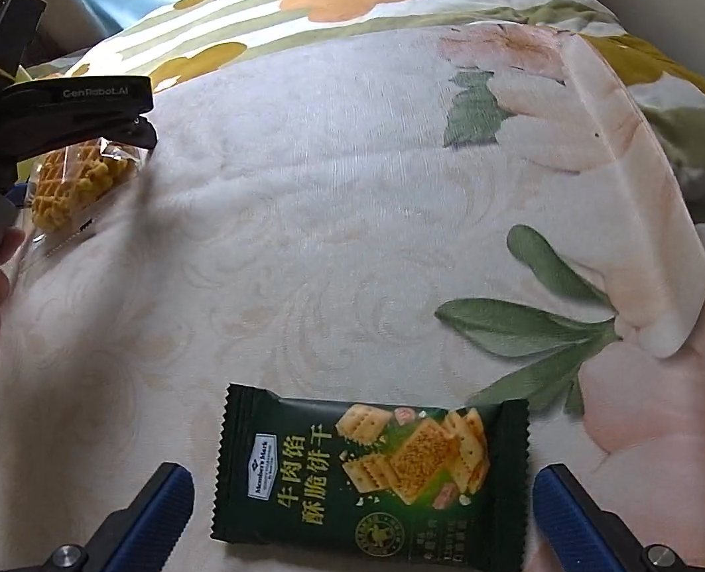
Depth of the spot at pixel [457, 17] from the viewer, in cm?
Approx. 20.9 centimetres
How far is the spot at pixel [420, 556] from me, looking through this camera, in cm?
Approx. 8.5 centimetres
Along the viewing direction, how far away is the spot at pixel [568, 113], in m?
Approx. 0.156 metres
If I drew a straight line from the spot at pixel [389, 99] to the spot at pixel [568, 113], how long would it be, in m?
Approx. 0.083 metres
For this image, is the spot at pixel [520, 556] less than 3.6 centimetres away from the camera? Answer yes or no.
No
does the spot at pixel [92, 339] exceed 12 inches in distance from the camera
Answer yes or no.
No
